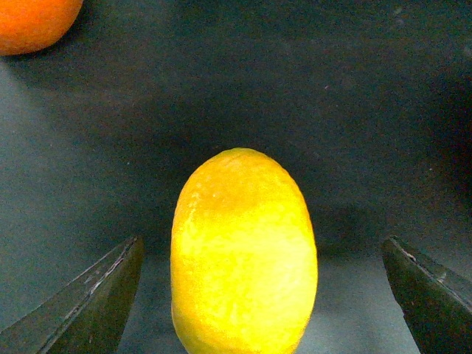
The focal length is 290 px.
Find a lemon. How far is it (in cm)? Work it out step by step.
Location: (243, 254)
Edge pixels: (170, 251), (316, 251)
Span in pixels = 316 - 170 = 146 px
True span ~ 4.5 cm
Depth = focal length * true span / span in pixels = 290 * 4.5 / 146 = 8.9 cm
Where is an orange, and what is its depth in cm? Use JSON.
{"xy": [33, 22], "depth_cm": 14.8}
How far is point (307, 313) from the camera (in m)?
0.09
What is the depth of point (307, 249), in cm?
8.7
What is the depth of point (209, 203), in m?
0.09
